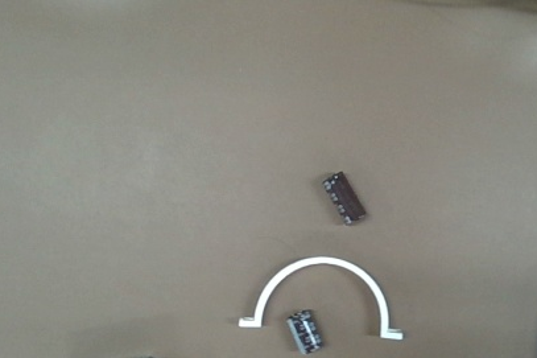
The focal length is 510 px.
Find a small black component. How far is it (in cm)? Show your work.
Position in the image: (335, 185)
Edges: (331, 175), (356, 220)
Size in the image = √((356 - 331)² + (220 - 175)²) = 51 px
True size ≈ 6.2 cm
Depth = focal length × true size / size in the image = 510 × 6.2 / 51 = 62.0 cm
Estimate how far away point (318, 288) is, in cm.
64.1
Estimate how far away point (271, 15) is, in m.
0.644
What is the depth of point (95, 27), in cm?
63.0
